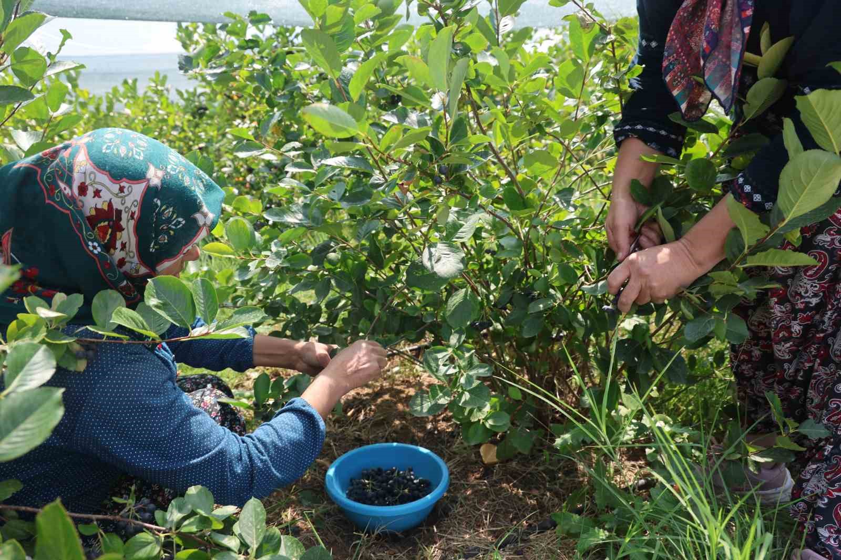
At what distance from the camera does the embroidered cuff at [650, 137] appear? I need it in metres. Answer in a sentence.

Seen from the camera, the embroidered cuff at [650, 137] lies at a depth of 1.319 m.

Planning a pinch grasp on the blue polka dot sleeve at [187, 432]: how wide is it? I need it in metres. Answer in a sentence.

Measured across, the blue polka dot sleeve at [187, 432] comes to 0.189 m.

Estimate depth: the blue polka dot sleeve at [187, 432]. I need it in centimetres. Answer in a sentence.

The depth of the blue polka dot sleeve at [187, 432] is 114.6 cm.

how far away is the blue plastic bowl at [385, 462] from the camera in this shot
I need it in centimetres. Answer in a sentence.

The estimated depth of the blue plastic bowl at [385, 462] from the camera is 152.4 cm.

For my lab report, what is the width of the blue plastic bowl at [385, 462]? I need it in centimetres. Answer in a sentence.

The true width of the blue plastic bowl at [385, 462] is 19.6 cm.

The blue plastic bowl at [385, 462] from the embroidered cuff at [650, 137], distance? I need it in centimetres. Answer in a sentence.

In the real scene, the blue plastic bowl at [385, 462] and the embroidered cuff at [650, 137] are separated by 67.0 cm, point to point.

